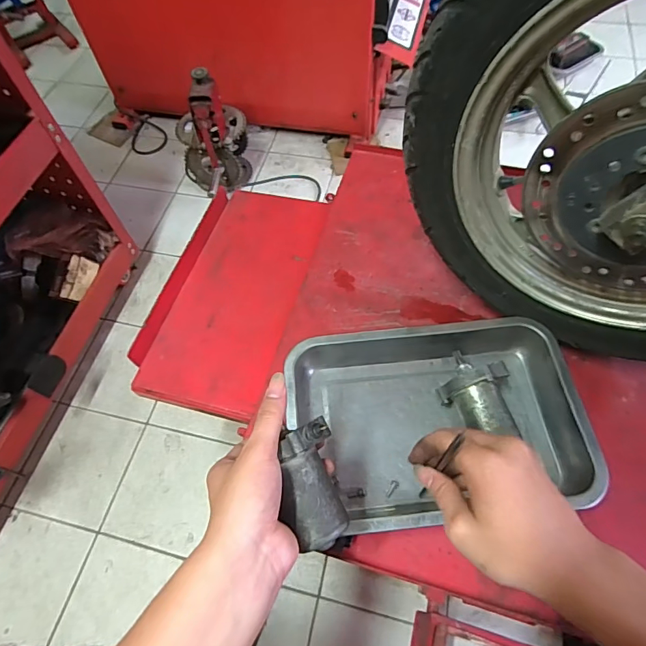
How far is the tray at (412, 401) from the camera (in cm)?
48.5
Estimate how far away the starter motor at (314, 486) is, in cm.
34.4
